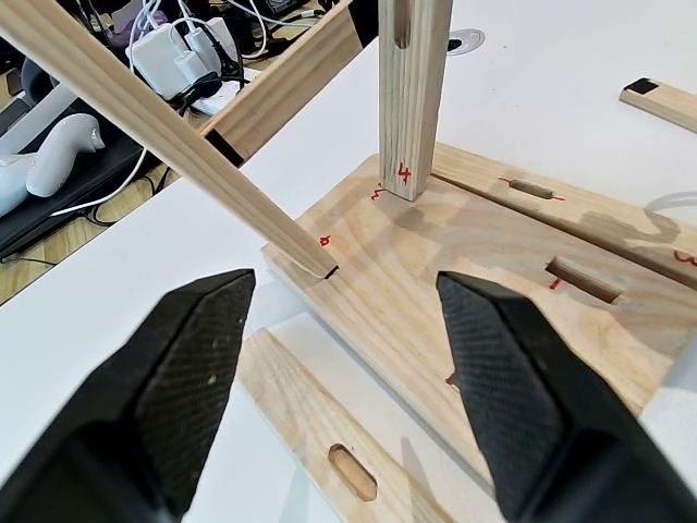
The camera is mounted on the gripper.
From where this photo was taken, how far away is pixel [418, 280]? (in mm)
210 millimetres
Pixel [643, 323] is how far from the camera? (in mm)
163 millimetres
How long would a straight line from pixel [464, 70] to pixel [472, 25] be? (in mm)
105 millimetres
How far is pixel [271, 329] to pixel [542, 214]? (in mm)
202 millimetres
